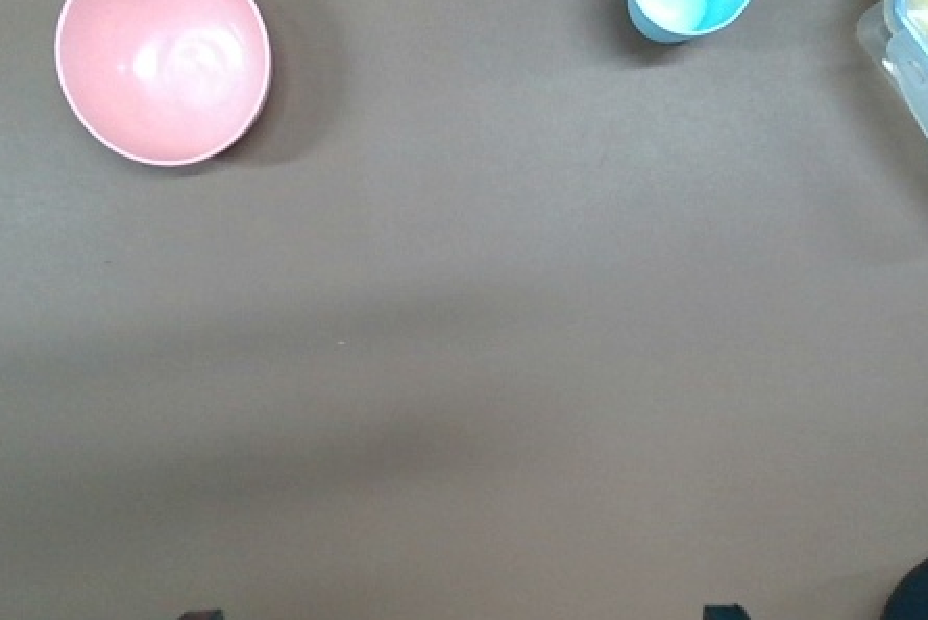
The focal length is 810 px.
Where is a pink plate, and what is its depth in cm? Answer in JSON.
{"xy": [163, 49], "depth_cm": 54.6}
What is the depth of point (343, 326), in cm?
58.5
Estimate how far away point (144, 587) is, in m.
0.61
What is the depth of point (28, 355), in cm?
58.9
